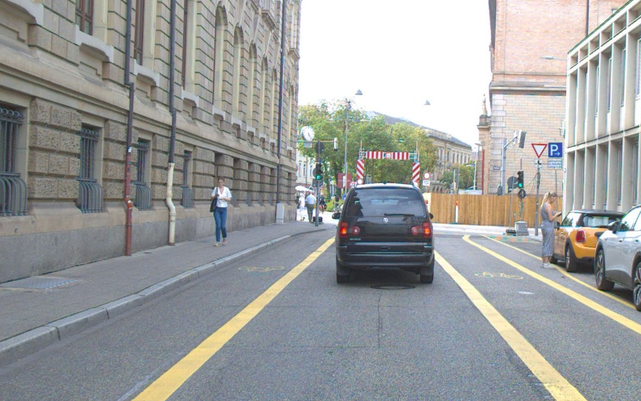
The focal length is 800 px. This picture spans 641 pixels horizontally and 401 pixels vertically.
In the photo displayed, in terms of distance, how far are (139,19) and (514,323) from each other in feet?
43.3

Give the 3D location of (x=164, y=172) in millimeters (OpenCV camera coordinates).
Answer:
(-3960, -667, 20741)

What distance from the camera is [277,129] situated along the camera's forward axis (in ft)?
139

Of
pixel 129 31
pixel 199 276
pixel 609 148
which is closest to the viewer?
pixel 199 276

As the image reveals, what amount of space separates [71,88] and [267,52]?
2389 centimetres

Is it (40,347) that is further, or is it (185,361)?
(40,347)

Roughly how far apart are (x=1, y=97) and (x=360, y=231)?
5.88 m

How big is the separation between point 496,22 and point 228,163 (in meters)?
35.8

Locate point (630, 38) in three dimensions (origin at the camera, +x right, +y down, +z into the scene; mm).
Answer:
(11603, -5759, 29243)

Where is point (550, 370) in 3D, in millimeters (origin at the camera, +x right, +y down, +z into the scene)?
(2111, 1493, 7250)

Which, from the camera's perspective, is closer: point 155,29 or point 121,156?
point 121,156

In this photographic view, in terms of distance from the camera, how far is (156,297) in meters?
12.6

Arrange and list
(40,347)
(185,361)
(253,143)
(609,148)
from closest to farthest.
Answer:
(185,361) < (40,347) < (609,148) < (253,143)

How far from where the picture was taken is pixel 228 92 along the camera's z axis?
28989mm

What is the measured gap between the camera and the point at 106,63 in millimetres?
16535

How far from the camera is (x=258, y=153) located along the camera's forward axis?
115 feet

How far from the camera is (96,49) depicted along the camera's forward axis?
15.5 metres

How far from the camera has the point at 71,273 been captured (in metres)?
14.0

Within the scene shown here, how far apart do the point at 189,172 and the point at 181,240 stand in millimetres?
2642

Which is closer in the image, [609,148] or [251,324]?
[251,324]

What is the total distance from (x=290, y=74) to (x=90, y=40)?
3003 cm

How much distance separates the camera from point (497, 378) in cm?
687

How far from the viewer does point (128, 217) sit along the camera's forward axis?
57.8 feet
